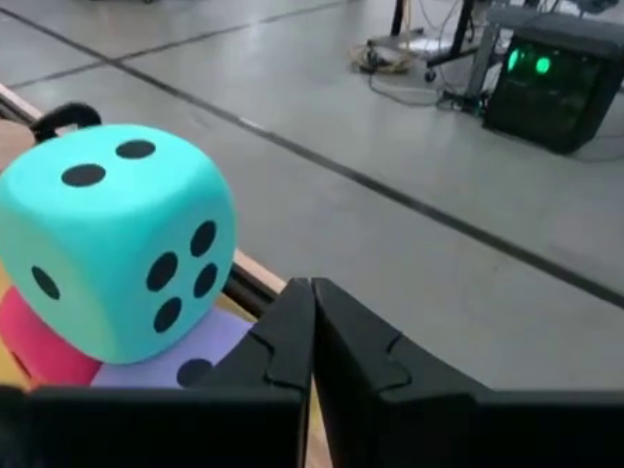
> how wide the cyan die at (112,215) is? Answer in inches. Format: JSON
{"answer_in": 4.1}
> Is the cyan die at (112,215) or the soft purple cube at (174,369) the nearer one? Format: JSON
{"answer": "cyan die"}
